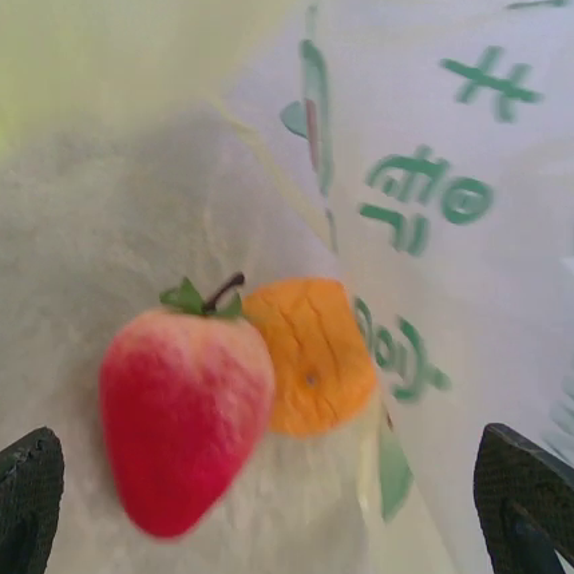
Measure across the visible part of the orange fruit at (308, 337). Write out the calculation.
Actual size ~ 5.7 cm
Edge pixels: (295, 279), (329, 429)
Apparent size = sqrt((329 - 295)**2 + (429 - 279)**2) = 154 px
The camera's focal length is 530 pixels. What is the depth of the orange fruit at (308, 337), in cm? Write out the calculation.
Distance = focal length * actual size / apparent size = 530 * 5.7 / 154 = 19.6 cm
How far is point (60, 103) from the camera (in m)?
0.229
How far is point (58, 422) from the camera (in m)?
0.181
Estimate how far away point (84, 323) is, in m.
0.200
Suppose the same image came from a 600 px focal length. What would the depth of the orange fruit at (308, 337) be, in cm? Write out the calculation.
Distance = focal length * actual size / apparent size = 600 * 5.7 / 154 = 22.2 cm
